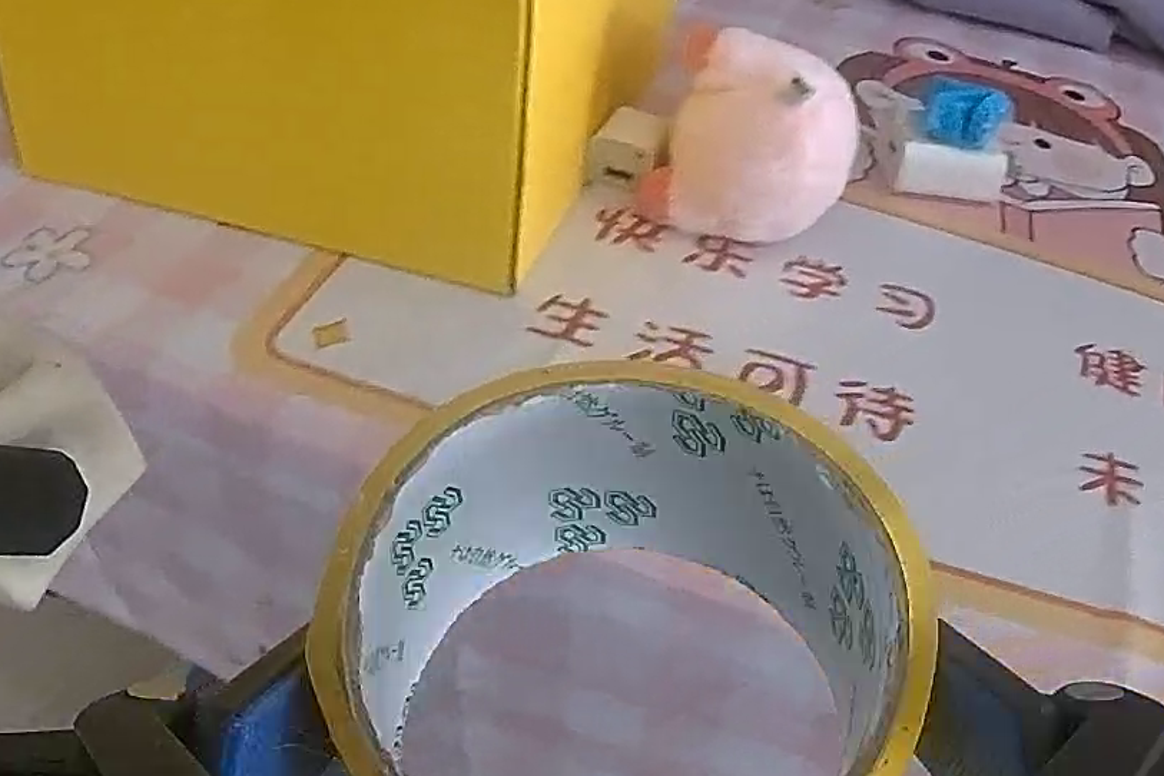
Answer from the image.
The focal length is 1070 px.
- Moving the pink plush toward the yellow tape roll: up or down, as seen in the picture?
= down
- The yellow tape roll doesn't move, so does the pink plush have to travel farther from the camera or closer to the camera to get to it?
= closer
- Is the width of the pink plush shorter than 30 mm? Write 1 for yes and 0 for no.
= 0
